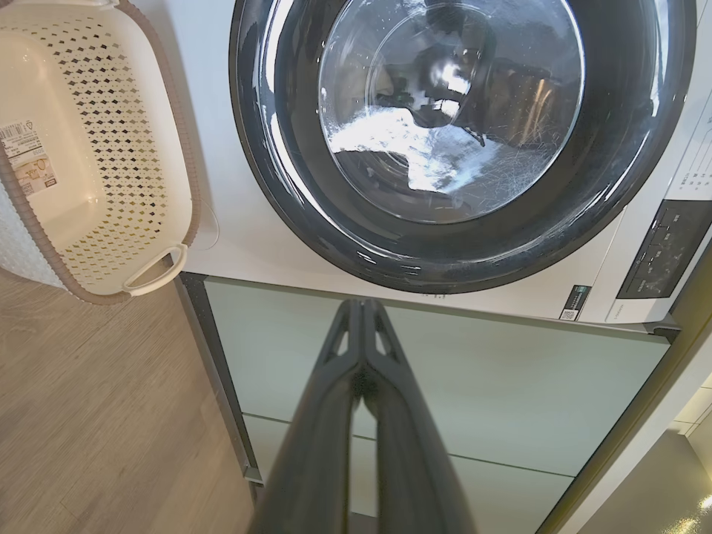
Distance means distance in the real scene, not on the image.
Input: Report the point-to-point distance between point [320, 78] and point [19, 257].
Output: roughly 36.8 cm
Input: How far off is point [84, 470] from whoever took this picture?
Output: roughly 55.4 cm
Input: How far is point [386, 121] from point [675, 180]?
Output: roughly 35.1 cm
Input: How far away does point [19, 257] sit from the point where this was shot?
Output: roughly 34.9 cm
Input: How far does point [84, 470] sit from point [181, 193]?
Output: roughly 44.8 cm
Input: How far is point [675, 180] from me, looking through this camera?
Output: roughly 41.1 cm
